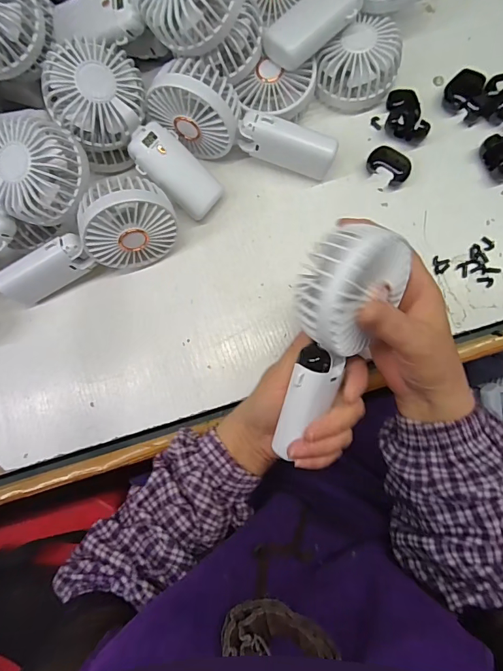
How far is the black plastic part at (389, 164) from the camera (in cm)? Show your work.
Opposite edges: (369, 153), (408, 177)
Physical size ≈ 4.5 cm
Apparent size = √((408 − 369)² + (177 − 153)²) = 46 px
Focal length ≈ 400 px
Distance = focal length × physical size ÷ apparent size = 400 × 4.5 ÷ 46 = 39.1 cm
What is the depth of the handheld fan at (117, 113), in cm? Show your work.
Opposite edges: (48, 51), (220, 199)
Physical size ≈ 21.1 cm
Apparent size = √((220 − 48)² + (199 − 51)²) = 227 px
Distance = focal length × physical size ÷ apparent size = 400 × 21.1 ÷ 227 = 37.2 cm
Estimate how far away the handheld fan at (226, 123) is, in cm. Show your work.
Opposite edges: (152, 79), (322, 181)
Physical size ≈ 18.9 cm
Apparent size = √((322 − 152)² + (181 − 79)²) = 198 px
Distance = focal length × physical size ÷ apparent size = 400 × 18.9 ÷ 198 = 38.2 cm
